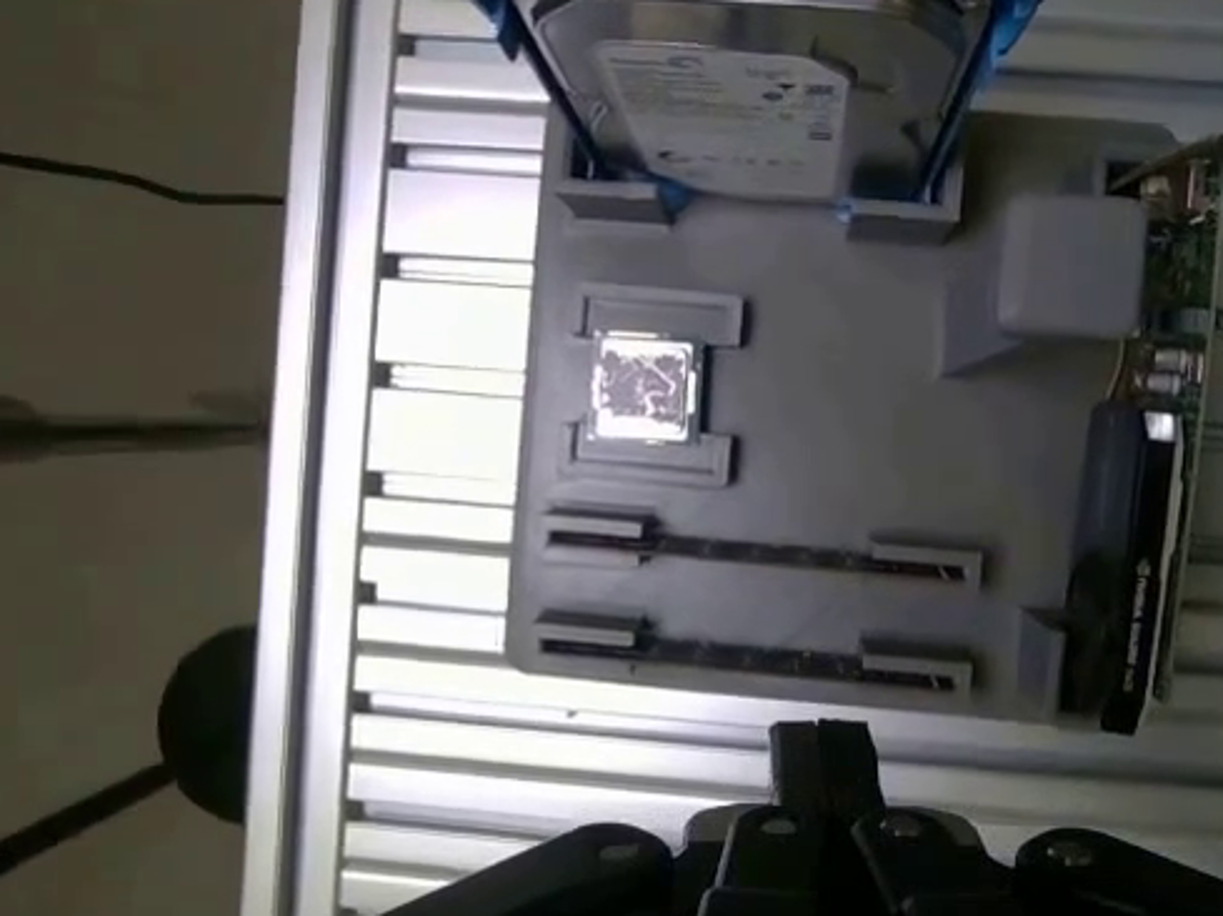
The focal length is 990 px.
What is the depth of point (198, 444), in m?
0.629
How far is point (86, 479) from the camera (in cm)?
123.1
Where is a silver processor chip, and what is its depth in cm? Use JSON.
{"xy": [646, 376], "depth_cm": 33.2}
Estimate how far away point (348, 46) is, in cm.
35.8
